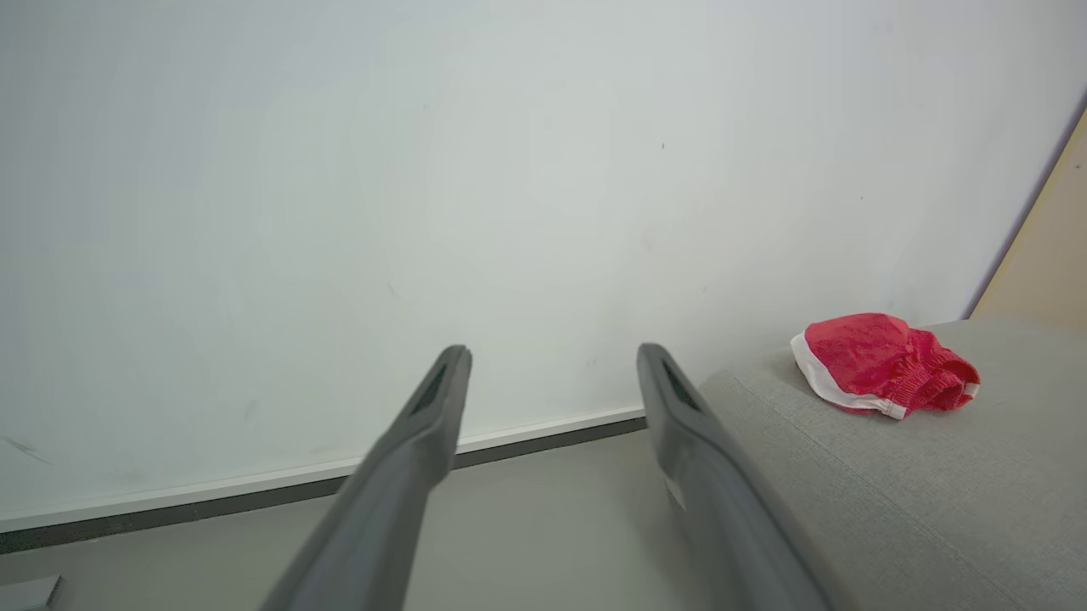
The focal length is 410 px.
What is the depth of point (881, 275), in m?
1.04
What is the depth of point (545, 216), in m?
0.62
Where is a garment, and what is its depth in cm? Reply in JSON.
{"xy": [884, 364], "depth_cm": 46.2}
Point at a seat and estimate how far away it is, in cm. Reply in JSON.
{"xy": [892, 493], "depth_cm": 40.7}
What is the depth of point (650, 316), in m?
0.80
